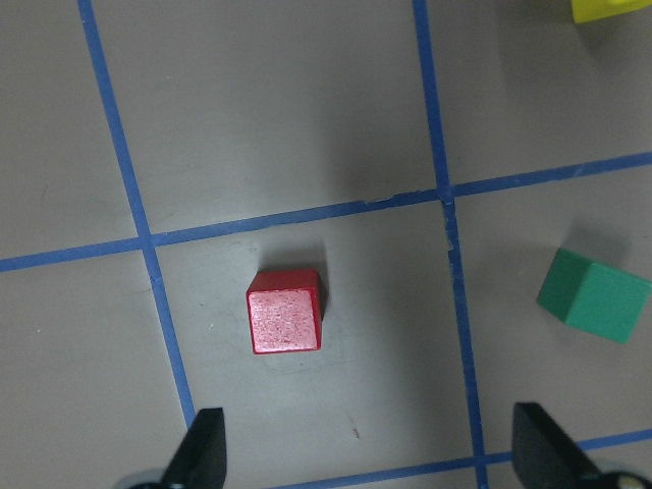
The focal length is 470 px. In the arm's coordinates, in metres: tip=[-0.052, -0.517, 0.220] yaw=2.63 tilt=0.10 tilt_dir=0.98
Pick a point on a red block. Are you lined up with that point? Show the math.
Red block: at (283, 308)
Where the gripper would land: (346, 262)
Offset right in the image ≈ -0.046 m
Offset up in the image ≈ -0.020 m
Image right, in the arm's axes = (cos(yaw), sin(yaw)) = (cos(2.63), sin(2.63)) = (-0.872, 0.490)
Image up, in the arm's axes = (-sin(yaw), cos(yaw)) = (-0.490, -0.872)
Move = offset right × image right + offset up × image up = -0.046 × (-0.872, 0.490) + (-0.020) × (-0.490, -0.872) = (0.050, -0.005) m
New position = tip + move = (-0.052, -0.517) + (0.050, -0.005) = (-0.002, -0.522) m
Length of the move = √(0.050² + (-0.005)²) = 0.050 m
Lined up (within 0.02 m)? 0.050 ≥ 0.02, so no
